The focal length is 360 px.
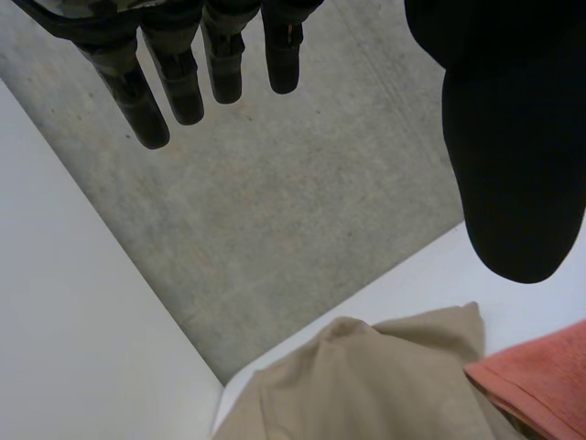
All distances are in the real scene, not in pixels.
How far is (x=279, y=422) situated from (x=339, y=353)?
0.084 metres

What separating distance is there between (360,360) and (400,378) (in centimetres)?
5.3

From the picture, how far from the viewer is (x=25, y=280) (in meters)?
0.391

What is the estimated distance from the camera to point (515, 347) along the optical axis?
0.283 meters

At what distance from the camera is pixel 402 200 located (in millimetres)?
670

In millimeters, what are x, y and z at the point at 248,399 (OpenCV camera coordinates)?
(-45, 175, 356)

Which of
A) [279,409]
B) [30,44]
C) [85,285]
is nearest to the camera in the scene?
[279,409]

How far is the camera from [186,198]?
2.137 ft

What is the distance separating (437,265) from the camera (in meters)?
0.569

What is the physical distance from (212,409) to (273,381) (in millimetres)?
277

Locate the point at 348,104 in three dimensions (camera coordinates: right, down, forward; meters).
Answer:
(0.098, -0.214, 0.650)

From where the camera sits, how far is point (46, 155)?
1.928 feet

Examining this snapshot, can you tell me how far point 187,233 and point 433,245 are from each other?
1.484 feet

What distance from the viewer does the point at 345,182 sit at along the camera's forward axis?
26.06 inches

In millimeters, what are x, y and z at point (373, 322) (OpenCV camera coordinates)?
(117, 146, 529)

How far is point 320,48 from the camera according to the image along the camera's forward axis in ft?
2.094

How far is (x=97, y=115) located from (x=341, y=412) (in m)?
0.620

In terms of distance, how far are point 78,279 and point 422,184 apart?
22.87 inches

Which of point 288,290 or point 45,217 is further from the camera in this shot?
point 288,290

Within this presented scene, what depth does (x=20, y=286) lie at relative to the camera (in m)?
0.380

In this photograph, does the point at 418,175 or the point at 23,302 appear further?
the point at 418,175

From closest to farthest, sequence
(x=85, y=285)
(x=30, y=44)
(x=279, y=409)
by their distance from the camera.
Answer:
(x=279, y=409) < (x=85, y=285) < (x=30, y=44)
